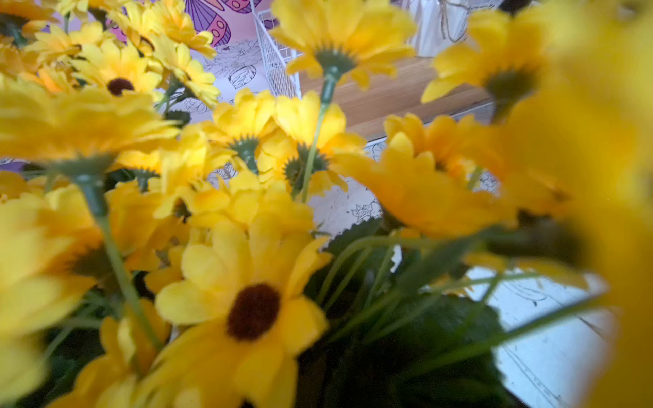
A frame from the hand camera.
Which of pixel (372, 14) or pixel (561, 373) is the shorter distance from the camera?
pixel (372, 14)
What's the depth to pixel (420, 125)? (in centimetres) Leave out the unit.
8.9
Between pixel (505, 291) and pixel (251, 128), which is at greater depth?
pixel (505, 291)
